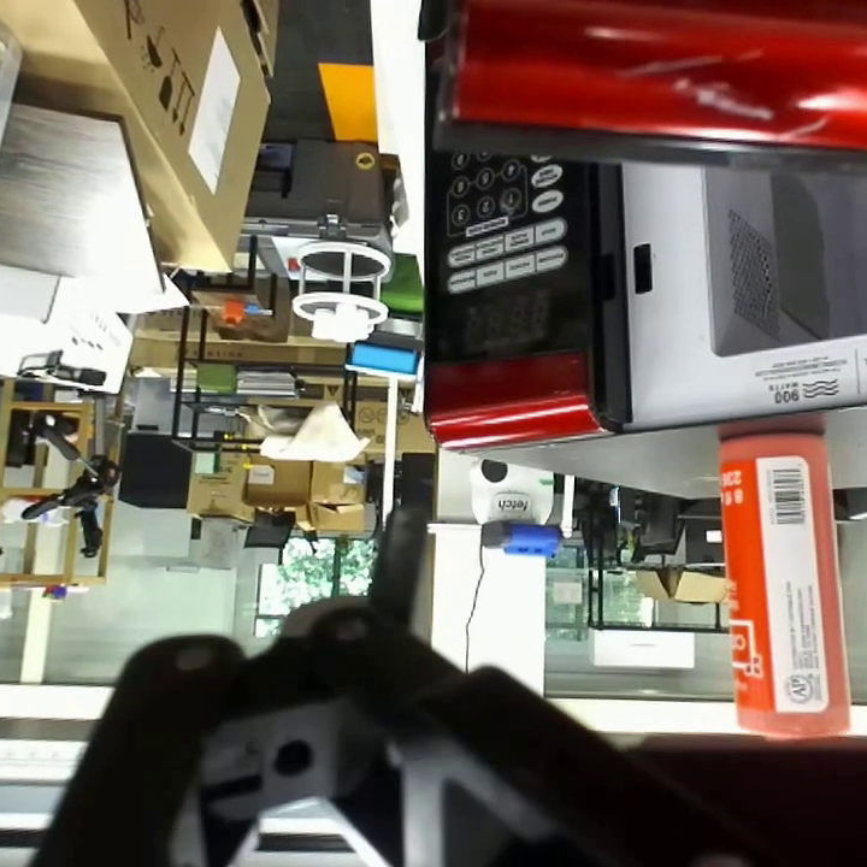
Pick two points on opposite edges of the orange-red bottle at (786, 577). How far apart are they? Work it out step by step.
True size ≈ 4.7 cm
Endpoints: (730, 582), (838, 573)
Size in pixels = √((838 − 730)² + (582 − 573)²) = 108 px
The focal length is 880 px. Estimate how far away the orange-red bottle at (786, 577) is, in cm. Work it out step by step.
Depth = focal length × true size / size in pixels = 880 × 4.7 / 108 = 38.3 cm
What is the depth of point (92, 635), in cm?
484.6
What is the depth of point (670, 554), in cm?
349.1
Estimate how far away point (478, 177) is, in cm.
44.8
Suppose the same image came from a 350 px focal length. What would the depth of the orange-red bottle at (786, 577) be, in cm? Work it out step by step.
Depth = focal length × true size / size in pixels = 350 × 4.7 / 108 = 15.2 cm
